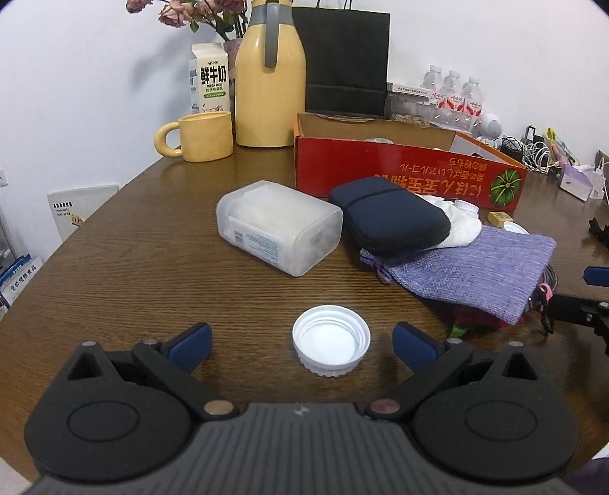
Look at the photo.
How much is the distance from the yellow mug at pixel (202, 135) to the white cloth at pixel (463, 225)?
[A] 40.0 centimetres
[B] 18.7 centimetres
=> A
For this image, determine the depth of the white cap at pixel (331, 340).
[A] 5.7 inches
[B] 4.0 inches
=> A
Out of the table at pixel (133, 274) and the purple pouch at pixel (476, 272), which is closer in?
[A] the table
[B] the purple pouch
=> B
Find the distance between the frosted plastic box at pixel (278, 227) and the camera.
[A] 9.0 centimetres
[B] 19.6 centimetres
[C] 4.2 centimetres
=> B
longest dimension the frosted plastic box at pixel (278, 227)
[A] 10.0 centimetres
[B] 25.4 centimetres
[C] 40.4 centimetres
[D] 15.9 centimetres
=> A
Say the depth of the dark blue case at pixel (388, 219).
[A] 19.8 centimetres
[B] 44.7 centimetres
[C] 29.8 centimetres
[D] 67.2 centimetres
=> A
